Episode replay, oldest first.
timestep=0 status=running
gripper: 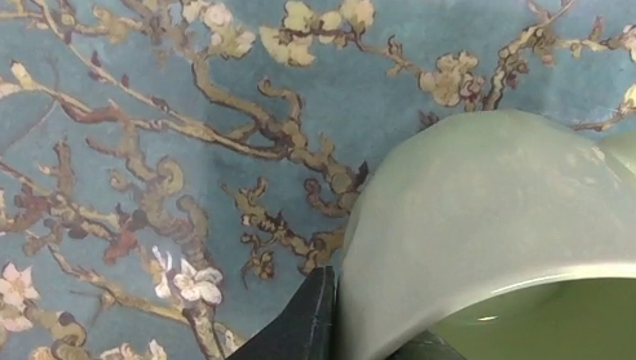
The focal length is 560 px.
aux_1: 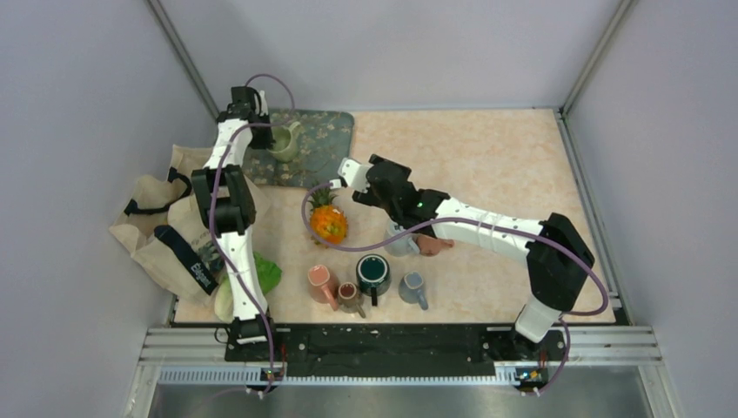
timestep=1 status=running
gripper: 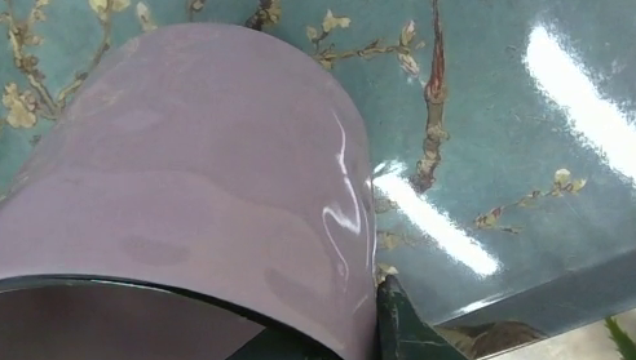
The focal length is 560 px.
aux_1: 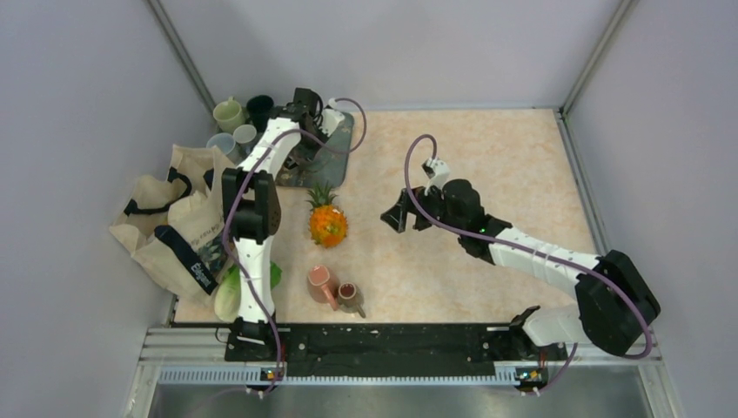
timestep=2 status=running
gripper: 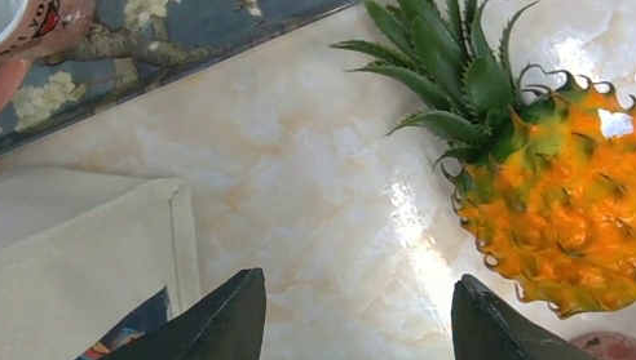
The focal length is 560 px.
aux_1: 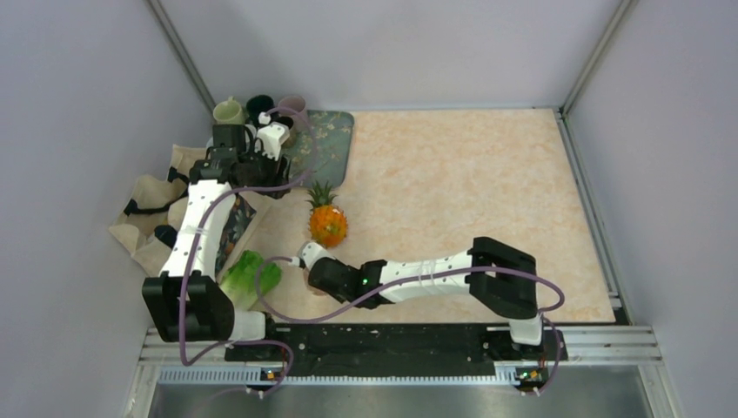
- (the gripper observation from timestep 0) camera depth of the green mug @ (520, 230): 9.3 cm
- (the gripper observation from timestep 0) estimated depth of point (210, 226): 18.9 cm
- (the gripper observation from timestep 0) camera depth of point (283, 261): 19.2 cm
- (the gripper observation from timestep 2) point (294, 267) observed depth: 33.2 cm
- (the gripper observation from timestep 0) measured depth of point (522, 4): 17.4 cm
